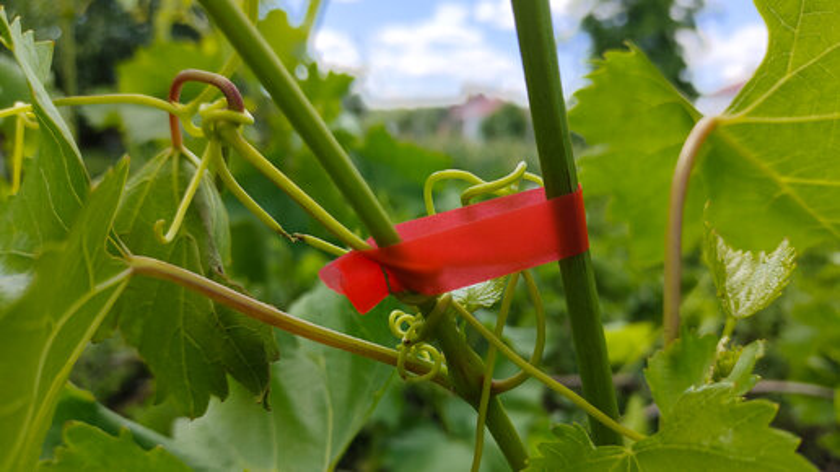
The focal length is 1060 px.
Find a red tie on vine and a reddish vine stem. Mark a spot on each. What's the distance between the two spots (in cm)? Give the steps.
Red tie on vine: pixel (463, 246), depth ≈ 21.4 cm
Reddish vine stem: pixel (274, 314), depth ≈ 21.8 cm
Offset in the image plane ≈ 4.1 cm
Depth offset = 21.8 - 21.4 = 0.4 cm
Total distance = √(offset in the image plane² + depth offset²) = √(4.1² + 0.4²) = 4.1 cm
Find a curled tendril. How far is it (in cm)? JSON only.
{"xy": [479, 184], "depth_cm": 23.5}
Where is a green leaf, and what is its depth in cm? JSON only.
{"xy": [176, 310], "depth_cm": 25.9}
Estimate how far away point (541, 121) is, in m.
0.213
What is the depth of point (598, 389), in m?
0.227
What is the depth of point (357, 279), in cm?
22.2
